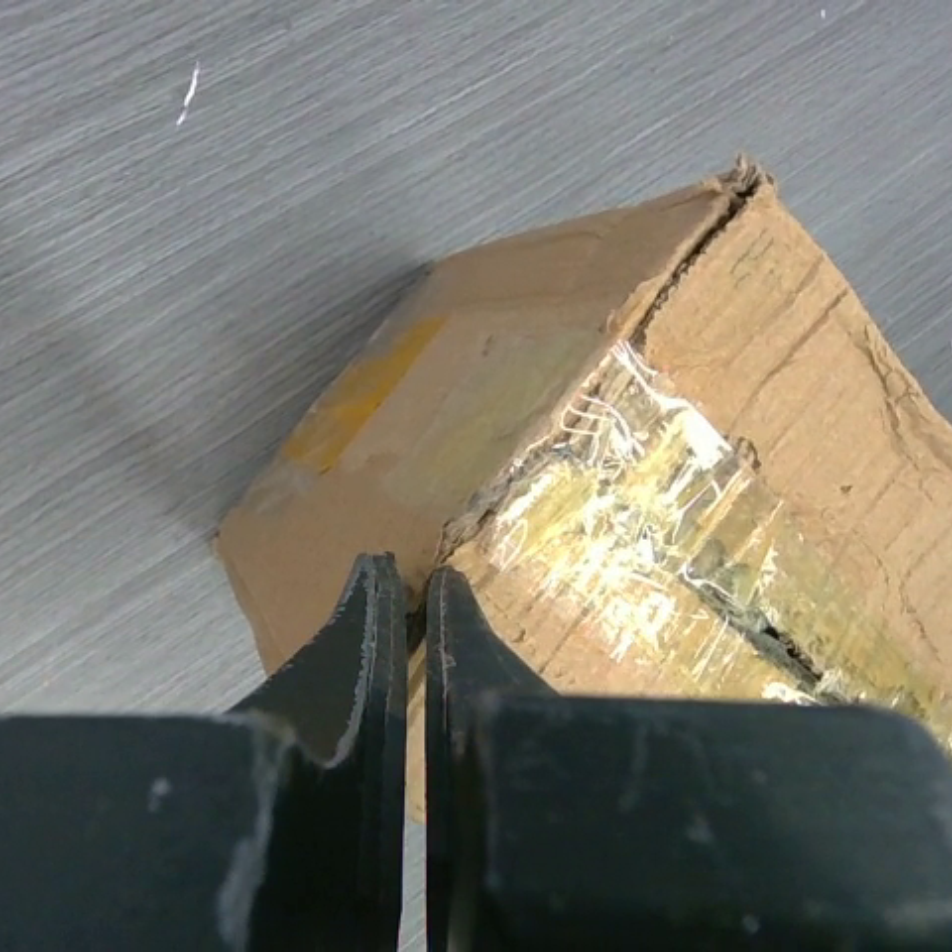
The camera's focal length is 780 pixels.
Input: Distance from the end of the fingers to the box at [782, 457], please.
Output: 89 millimeters
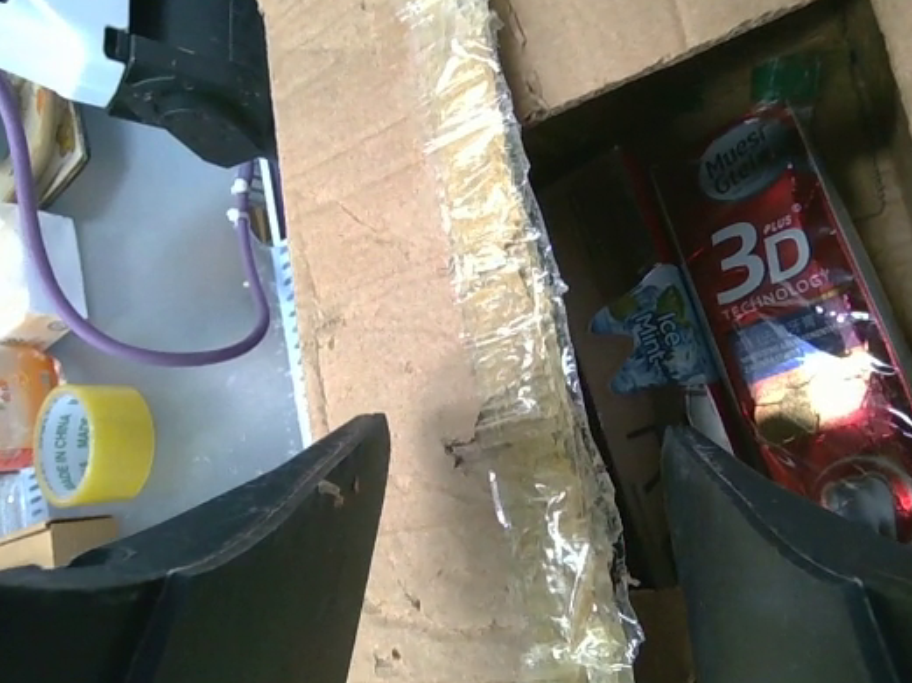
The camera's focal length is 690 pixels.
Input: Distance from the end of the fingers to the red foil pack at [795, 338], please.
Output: 131 millimeters
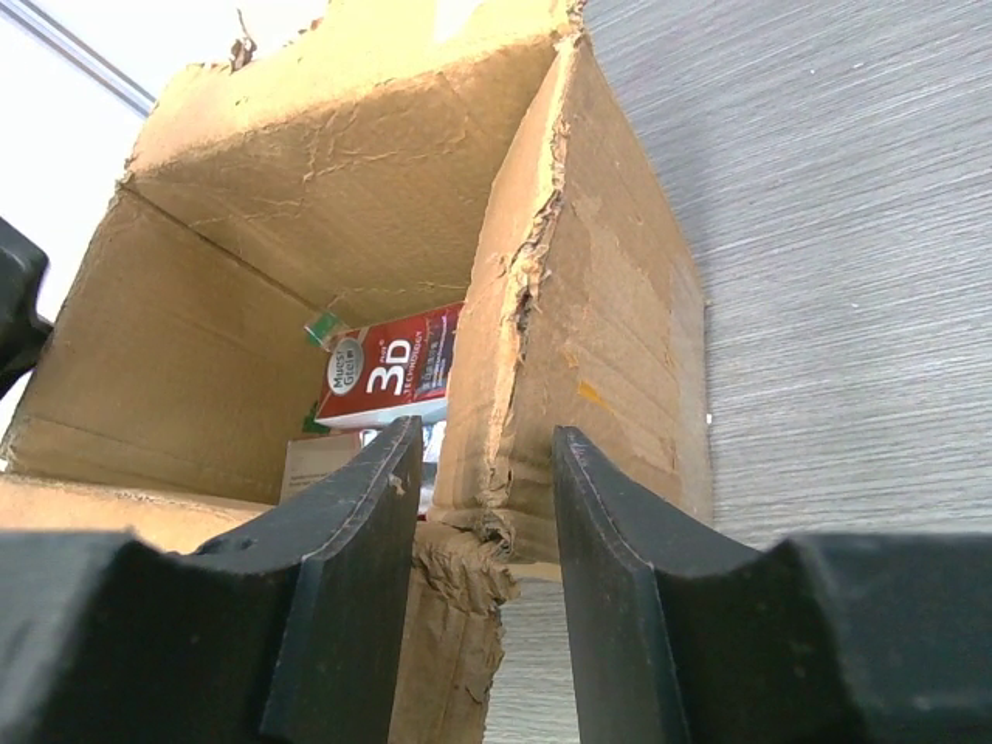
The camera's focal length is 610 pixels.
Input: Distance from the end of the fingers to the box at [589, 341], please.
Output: 46 millimeters
